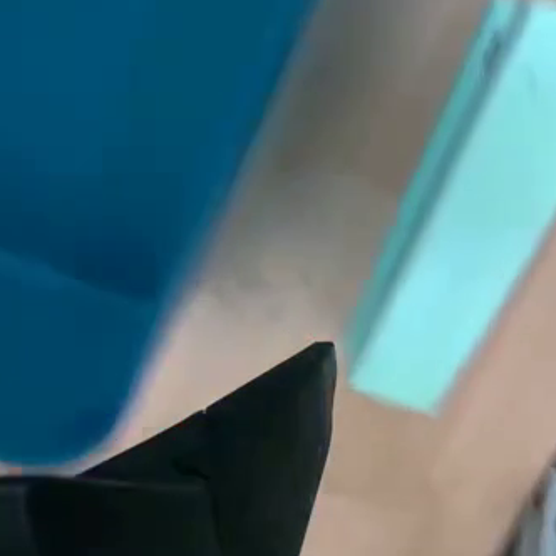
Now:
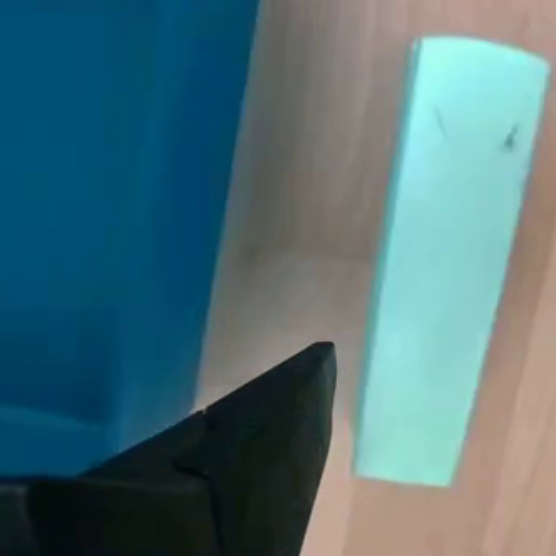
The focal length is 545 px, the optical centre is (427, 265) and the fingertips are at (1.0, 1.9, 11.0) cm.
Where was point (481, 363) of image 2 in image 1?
[494, 310]
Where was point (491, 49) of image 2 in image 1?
out of view
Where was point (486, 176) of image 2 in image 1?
[554, 144]
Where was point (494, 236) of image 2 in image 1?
[543, 200]
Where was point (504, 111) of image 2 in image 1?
out of view
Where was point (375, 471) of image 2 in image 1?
[368, 385]
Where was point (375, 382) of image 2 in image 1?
[395, 310]
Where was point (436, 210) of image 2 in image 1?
[499, 165]
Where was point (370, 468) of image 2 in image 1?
[364, 381]
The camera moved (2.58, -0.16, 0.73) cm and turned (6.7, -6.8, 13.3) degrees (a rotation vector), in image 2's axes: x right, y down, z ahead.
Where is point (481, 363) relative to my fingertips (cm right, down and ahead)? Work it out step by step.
Same point in image 1: (494, 310)
Lens distortion: small
With the camera's turn undone = (494, 310) rotated by (-6.7, 6.8, -13.3) degrees = (579, 351)
Parallax in x = 579 - 481 = 98 px
Pixels from centre = 579 - 427 = 152 px
Depth = (focal length * move right - pixels from centre * move ahead) / parallax = (545 * 2.58 - 152 * 0.73) / 98 = (1406.1 - 110.96) / 98 = 1295.14 / 98 = 13.2 cm
Right of the camera = (x - centre x) * depth / focal length = (481 - 427) * 13.2 / 545 = 1.3 cm
Down from the camera = (y - centre y) * depth / focal length = (363 - 265) * 13.2 / 545 = 2.4 cm
From the fingertips = (right, down, depth) - fingertips = (1.3, 2.4, 13.2) - (1.0, 1.9, 11.0) = (0.3, 0.5, 2.2) cm
Is that point where the fingertips would close? no
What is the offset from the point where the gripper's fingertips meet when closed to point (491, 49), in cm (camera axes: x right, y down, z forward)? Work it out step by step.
Same point in image 1: out of view, so can't triangulate
Estimated depth ~ 11.0 cm
Right of the camera = (x - centre x) * depth / focal length = (491 - 427) * 11.0 / 545 = 1.3 cm
Down from the camera = (y - centre y) * depth / focal length = (49 - 265) * 11.0 / 545 = -4.4 cm
From the fingertips = (right, down, depth) - fingertips = (1.3, -4.4, 11.0) - (1.0, 1.9, 11.0) = (0.3, -6.3, 0.0) cm
Is that point where the fingertips would close? no
